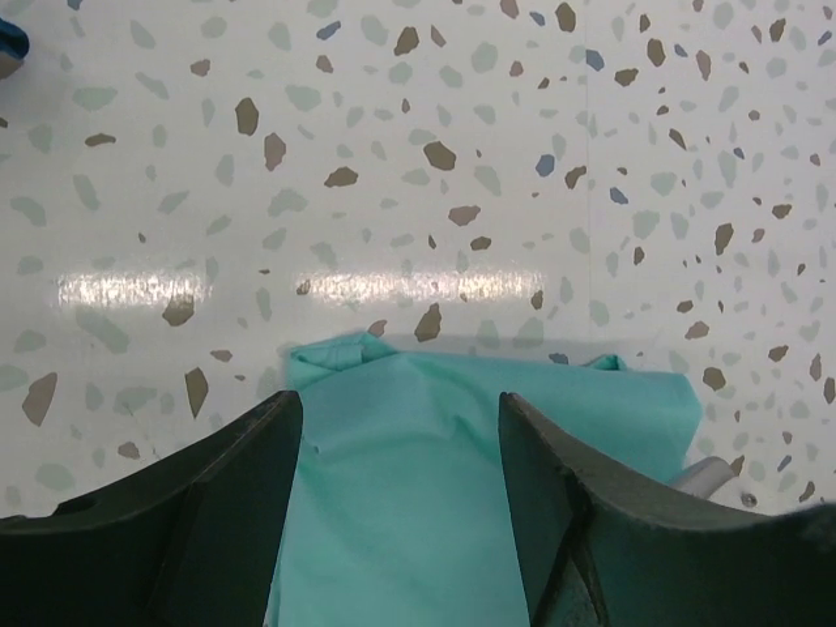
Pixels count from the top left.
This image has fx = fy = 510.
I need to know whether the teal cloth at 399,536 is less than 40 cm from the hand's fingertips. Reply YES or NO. YES.
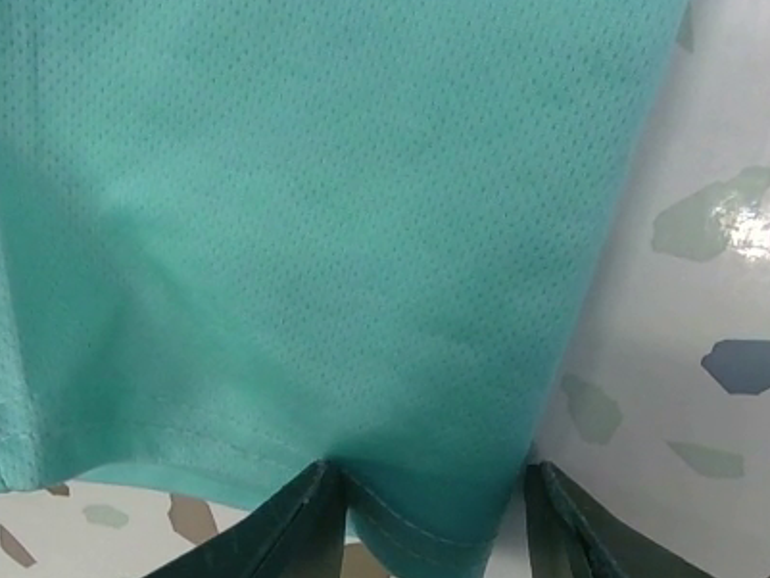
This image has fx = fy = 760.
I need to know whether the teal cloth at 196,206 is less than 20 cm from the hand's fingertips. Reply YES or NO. YES.
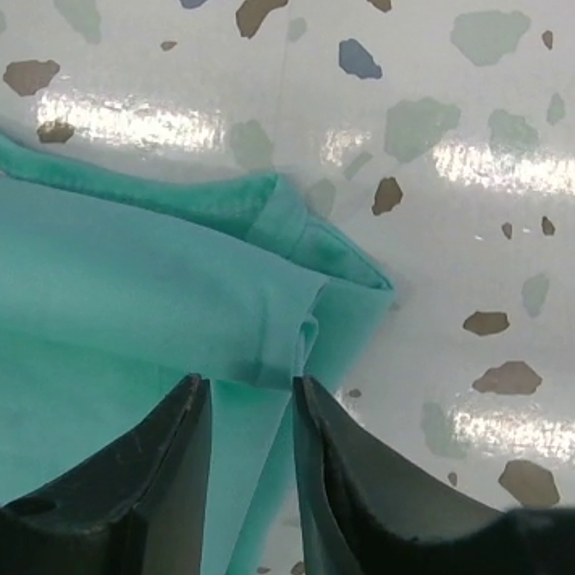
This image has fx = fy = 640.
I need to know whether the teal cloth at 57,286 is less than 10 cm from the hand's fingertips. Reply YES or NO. YES.
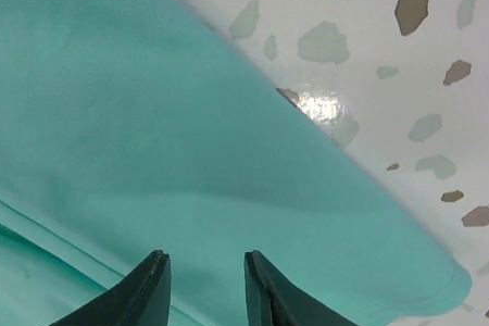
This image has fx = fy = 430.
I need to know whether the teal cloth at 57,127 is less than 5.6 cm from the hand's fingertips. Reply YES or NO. NO.
